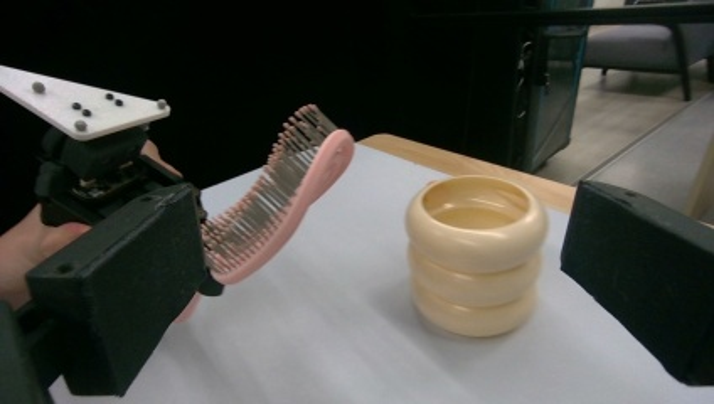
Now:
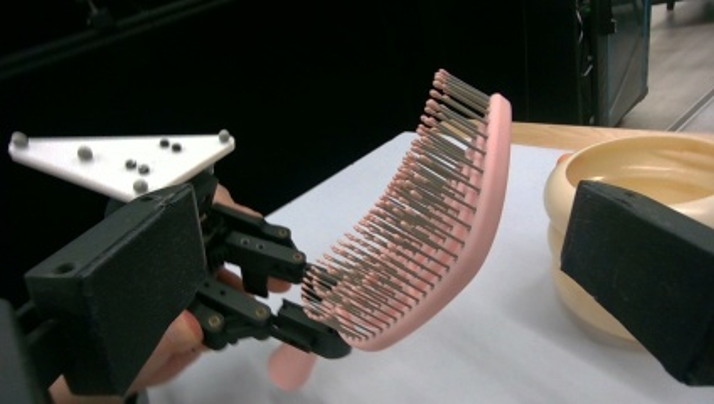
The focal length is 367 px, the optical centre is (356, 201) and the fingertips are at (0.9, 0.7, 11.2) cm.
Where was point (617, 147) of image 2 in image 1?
[470, 182]
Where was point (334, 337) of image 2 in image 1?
[208, 275]
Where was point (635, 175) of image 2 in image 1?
[478, 207]
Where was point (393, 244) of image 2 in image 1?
[249, 222]
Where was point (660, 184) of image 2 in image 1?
[493, 215]
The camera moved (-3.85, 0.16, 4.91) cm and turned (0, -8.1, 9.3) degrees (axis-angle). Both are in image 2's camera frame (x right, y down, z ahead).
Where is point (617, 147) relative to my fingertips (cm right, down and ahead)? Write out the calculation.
Match in image 1: (470, 182)
Lens distortion: small
Without the rotation = (470, 182) rotated by (0, 8.1, -9.3) degrees = (525, 157)
Shift in x = 525 - 617 = -92 px
Pixels from centre = 525 - 356 = 169 px
Depth = (focal length * move right - pixels from centre * move ahead) / shift = (367 * (-3.85) - 169 * 4.91) / (-92) = (-1412.95 - 829.79) / (-92) = -2242.74 / (-92) = 24.4 cm
Right of the camera = (x - centre x) * depth / focal length = (617 - 356) * 24.4 / 367 = 17.4 cm
Down from the camera = (y - centre y) * depth / focal length = (147 - 201) * 24.4 / 367 = -3.6 cm
Offset = (right, down, depth) - fingertips = (17.4, -3.6, 24.4) - (0.9, 0.7, 11.2) = (16.5, -4.3, 13.2) cm
Between the fingers? no
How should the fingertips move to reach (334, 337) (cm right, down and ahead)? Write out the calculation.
Match in image 1: (208, 275)
Lens distortion: small
Without the rotation = (208, 275) rotated by (0, 8.1, -9.3) degrees = (278, 290)
Shift in x = 278 - 334 = -56 px
Pixels from centre = 278 - 356 = -78 px
Depth = (focal length * move right - pixels from centre * move ahead) / shift = (367 * (-3.85) - (-78) * 4.91) / (-56) = (-1412.95 - (-382.98)) / (-56) = -1029.97 / (-56) = 18.4 cm
Right of the camera = (x - centre x) * depth / focal length = (334 - 356) * 18.4 / 367 = -1.1 cm
Down from the camera = (y - centre y) * depth / focal length = (337 - 201) * 18.4 / 367 = 6.8 cm
Offset = (right, down, depth) - fingertips = (-1.1, 6.8, 18.4) - (0.9, 0.7, 11.2) = (-2.0, 6.1, 7.2) cm
Between the fingers? no
